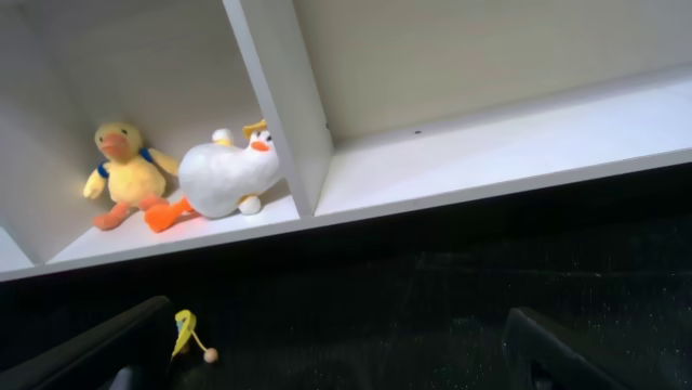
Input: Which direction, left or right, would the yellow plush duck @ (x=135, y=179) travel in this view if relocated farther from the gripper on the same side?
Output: Left
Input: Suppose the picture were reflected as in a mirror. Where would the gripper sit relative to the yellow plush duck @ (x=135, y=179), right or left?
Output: Left
